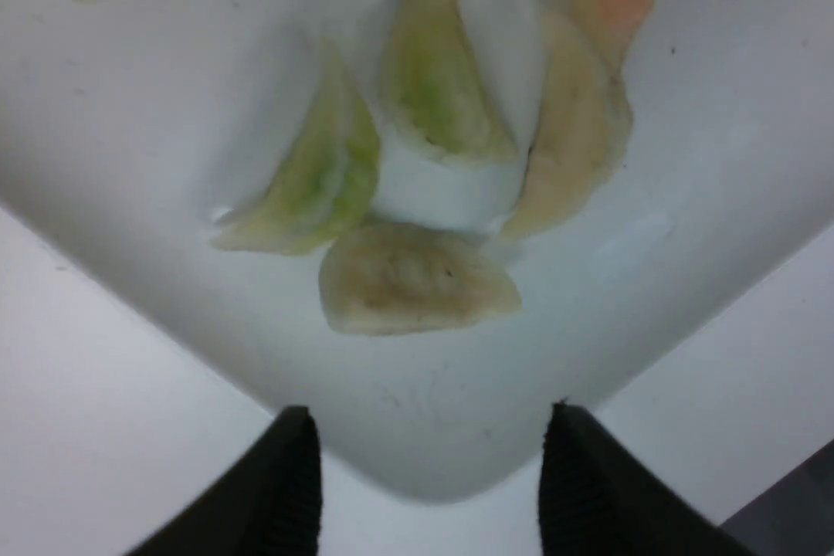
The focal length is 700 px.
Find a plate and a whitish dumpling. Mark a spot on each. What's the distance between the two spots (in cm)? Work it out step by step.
Plate: pixel (116, 154), depth: about 16.9 cm
Whitish dumpling: pixel (418, 282), depth: about 18.5 cm
Gap in the image plane: about 7.9 cm
Depth gap = 18.5 - 16.9 = 1.6 cm
Total distance = sqrt(gap in the image plane^2 + depth gap^2) = sqrt(7.9^2 + 1.6^2) = 8.1 cm
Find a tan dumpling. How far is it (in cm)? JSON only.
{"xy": [579, 154], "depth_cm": 18.1}
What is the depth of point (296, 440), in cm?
10.1
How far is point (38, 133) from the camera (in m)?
0.164
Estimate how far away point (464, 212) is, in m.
0.194
